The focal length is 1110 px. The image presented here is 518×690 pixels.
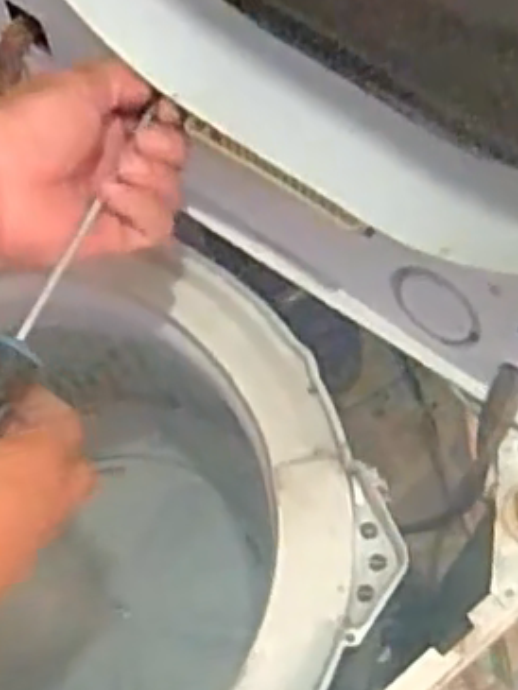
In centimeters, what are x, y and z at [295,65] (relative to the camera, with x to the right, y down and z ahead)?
(2.0, -14.1, 60.3)

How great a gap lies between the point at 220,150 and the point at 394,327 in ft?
0.458

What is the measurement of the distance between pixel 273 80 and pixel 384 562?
0.286 metres

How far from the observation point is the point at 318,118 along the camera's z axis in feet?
1.940

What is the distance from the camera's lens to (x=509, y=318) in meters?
0.567

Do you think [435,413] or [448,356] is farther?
[435,413]

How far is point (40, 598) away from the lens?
3.522ft

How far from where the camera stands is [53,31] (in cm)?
66.8

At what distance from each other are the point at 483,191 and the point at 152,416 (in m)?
0.604

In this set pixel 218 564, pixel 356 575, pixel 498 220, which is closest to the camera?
pixel 498 220

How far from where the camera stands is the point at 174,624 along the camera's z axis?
1.035 meters

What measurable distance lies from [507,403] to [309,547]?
6.14 inches

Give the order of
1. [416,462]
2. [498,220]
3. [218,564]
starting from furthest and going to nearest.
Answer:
[416,462]
[218,564]
[498,220]

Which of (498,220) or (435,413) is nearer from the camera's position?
(498,220)

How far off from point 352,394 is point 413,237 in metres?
1.002

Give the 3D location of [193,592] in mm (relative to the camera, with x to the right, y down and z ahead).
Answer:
(-63, 236, 1045)

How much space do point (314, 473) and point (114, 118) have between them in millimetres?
236

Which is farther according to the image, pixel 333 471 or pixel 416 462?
pixel 416 462

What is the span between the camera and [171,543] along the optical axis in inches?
41.97

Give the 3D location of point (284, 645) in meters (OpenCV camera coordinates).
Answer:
(0.015, 0.181, 0.651)

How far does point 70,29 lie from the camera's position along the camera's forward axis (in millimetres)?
669

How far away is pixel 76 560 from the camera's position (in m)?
1.082

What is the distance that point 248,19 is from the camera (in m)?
0.607
